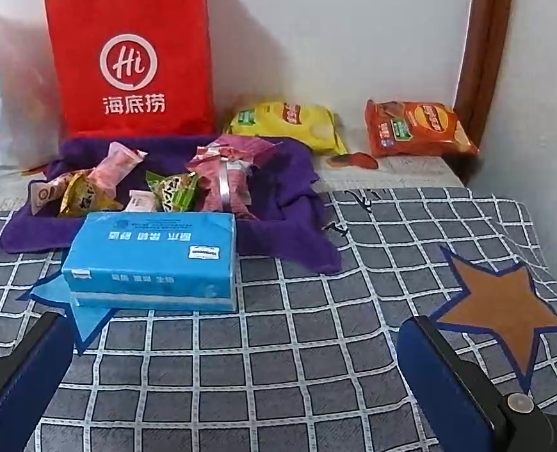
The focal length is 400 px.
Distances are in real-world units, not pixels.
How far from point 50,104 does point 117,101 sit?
0.413ft

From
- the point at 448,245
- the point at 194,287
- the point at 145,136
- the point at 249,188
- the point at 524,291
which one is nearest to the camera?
the point at 194,287

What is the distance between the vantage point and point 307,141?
1.921 feet

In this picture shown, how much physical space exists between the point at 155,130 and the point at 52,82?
0.21 metres

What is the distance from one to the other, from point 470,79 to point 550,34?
201 mm

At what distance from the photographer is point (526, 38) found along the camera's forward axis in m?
0.49

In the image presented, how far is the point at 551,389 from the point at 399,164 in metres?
0.41

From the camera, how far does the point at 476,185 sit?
0.70 meters

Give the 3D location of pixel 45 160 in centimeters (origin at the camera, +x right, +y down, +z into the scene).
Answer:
(-37.3, -10.4, 55.0)

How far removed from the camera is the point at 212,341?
0.33m

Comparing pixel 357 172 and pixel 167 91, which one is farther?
pixel 357 172

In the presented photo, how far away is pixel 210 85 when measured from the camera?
52.8 centimetres

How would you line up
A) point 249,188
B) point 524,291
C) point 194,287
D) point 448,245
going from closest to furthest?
point 194,287 → point 524,291 → point 448,245 → point 249,188

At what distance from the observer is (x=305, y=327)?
353 millimetres

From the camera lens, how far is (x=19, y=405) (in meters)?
0.07

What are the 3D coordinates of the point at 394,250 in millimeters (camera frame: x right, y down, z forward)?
(131, 28, 436)

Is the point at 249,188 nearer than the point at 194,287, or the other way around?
the point at 194,287

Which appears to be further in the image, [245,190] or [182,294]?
[245,190]

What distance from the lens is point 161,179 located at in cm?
45.7

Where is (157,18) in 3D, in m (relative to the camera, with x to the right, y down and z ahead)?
(-0.154, -0.274, 0.451)

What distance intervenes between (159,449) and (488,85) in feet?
2.36

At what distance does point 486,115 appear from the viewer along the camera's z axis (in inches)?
25.32
